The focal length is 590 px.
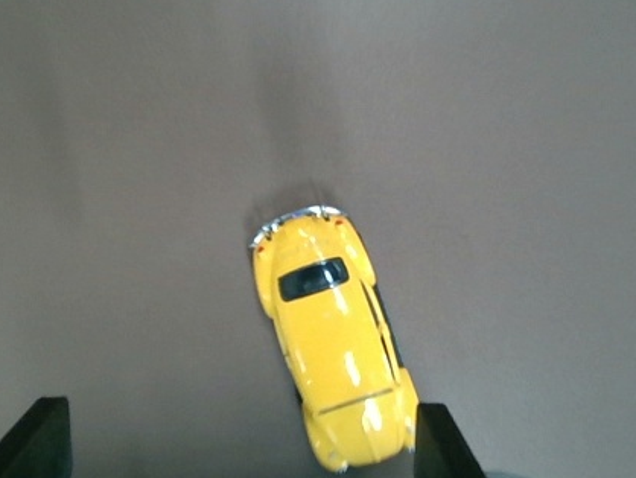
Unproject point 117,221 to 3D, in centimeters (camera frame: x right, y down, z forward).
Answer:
(-8.2, -0.7, 23.7)

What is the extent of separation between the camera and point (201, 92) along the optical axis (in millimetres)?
230

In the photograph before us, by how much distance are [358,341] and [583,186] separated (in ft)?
0.375

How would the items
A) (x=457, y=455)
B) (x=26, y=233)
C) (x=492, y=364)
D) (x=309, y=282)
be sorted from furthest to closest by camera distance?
(x=492, y=364) > (x=26, y=233) > (x=309, y=282) > (x=457, y=455)

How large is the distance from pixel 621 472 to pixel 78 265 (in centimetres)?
24.8

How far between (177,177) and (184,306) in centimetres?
5.4

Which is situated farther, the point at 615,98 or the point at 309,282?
the point at 615,98

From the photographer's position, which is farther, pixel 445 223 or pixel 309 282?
pixel 445 223

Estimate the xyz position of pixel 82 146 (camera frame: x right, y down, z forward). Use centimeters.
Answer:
(-9.5, -3.7, 23.1)

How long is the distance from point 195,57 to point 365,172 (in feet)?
0.270

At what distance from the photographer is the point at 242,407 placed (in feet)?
0.830

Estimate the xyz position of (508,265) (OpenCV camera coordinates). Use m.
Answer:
(0.079, 0.011, 0.249)

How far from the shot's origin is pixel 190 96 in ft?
0.754

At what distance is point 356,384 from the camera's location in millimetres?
220

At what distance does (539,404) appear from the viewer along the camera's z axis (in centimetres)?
26.0

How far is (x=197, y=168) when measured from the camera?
0.235 meters

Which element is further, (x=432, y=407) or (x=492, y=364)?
(x=492, y=364)

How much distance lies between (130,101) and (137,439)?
142 mm

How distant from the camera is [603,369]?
25.9cm

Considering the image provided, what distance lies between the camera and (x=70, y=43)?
0.223 metres

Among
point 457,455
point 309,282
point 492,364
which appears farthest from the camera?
point 492,364

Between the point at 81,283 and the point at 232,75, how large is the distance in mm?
106

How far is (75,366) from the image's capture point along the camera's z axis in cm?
24.6
